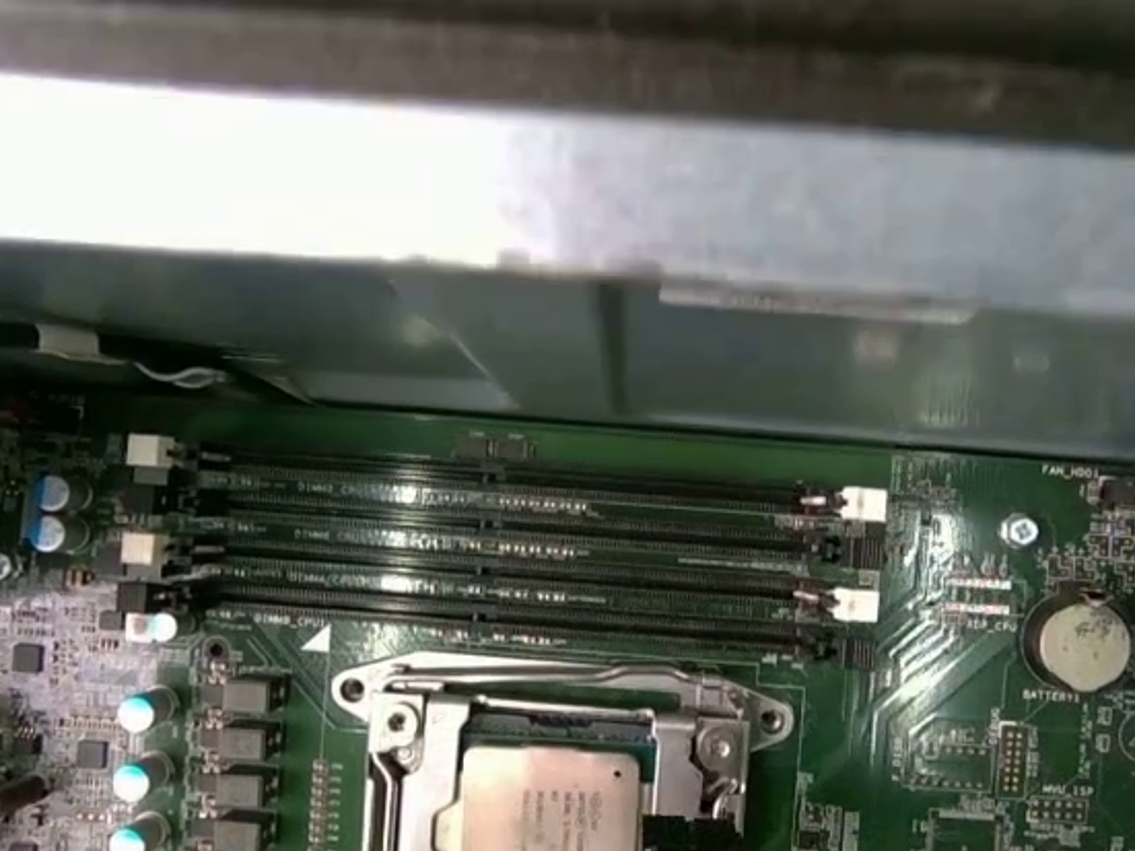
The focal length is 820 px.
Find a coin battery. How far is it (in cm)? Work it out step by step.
Pixel: (1080, 641)
Opposite edges: (1029, 614), (1128, 664)
Span in pixels = sqrt((1128 - 1029)^2 + (664 - 614)^2) = 111 px
Real span ≈ 2.3 cm
Depth = focal length * real span / span in pixels = 820 * 2.3 / 111 = 17.0 cm
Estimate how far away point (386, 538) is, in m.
0.182
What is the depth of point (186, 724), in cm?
18.3
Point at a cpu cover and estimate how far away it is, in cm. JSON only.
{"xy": [406, 823], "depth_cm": 17.7}
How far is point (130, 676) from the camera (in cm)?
18.3
